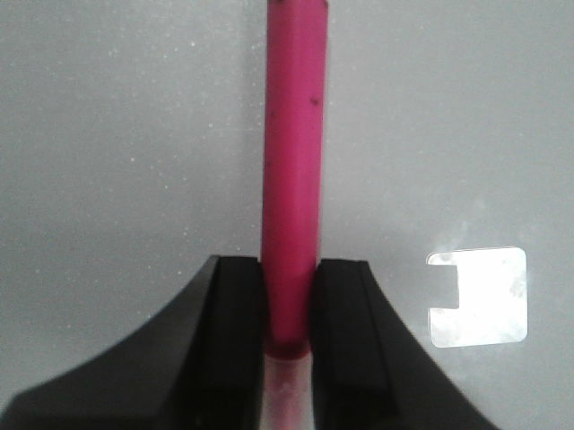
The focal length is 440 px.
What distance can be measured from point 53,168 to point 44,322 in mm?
49

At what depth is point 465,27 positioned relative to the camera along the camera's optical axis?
127 mm

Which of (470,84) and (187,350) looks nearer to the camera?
(187,350)

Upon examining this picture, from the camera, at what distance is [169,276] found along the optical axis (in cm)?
13.9

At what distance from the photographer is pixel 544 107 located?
130mm

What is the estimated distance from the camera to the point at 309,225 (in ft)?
0.34

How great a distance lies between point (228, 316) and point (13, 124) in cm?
9.1

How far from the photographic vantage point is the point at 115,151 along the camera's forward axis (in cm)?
13.3

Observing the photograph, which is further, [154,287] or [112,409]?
[154,287]

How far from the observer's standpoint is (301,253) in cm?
10.5

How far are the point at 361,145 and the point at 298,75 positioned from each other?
4.4cm

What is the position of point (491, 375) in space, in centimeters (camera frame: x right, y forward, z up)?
(6.5, 14.3, -5.8)

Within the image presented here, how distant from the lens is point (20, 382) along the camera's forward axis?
142 mm

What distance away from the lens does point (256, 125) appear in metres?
0.13

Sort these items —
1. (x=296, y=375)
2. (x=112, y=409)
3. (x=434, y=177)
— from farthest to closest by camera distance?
(x=434, y=177), (x=296, y=375), (x=112, y=409)

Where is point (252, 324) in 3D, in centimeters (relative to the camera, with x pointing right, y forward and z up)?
(-0.7, 8.9, -2.6)

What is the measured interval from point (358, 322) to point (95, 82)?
99mm

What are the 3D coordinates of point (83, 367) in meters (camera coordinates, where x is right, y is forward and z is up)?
(-0.031, 0.068, -0.027)

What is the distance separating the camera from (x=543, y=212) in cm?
13.5

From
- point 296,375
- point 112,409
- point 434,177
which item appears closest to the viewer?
point 112,409

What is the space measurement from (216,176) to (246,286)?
4.3cm

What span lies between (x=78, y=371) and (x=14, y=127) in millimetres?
92

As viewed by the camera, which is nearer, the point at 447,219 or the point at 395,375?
the point at 395,375
